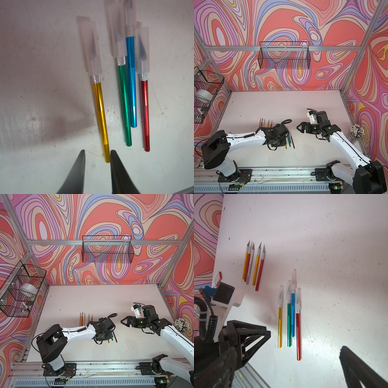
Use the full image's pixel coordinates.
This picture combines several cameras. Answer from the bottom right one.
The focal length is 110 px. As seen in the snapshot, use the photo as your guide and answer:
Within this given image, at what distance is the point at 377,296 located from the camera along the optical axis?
16.9 centimetres

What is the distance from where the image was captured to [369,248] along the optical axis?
0.586 ft

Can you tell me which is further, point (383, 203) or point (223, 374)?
point (383, 203)

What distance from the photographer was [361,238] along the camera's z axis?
0.611 ft

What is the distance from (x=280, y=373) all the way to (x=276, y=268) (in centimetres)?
25.2

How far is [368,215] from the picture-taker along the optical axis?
18.3 cm

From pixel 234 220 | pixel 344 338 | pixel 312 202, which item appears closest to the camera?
pixel 344 338

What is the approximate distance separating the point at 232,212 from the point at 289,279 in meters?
0.479

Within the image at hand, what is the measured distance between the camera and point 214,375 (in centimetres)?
6.2

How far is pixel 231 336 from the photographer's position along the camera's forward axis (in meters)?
0.188

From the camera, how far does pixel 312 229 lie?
0.244m

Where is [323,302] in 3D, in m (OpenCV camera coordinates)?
(0.065, 0.021, 0.217)

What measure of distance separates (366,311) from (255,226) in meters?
0.403

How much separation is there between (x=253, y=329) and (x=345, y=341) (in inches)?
7.07

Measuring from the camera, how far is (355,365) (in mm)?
79

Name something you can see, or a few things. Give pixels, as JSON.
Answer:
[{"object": "small red box", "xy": [218, 279]}]

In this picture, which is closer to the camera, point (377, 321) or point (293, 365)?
point (377, 321)

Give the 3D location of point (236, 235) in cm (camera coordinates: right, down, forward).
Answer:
(-23.7, -22.4, 46.5)
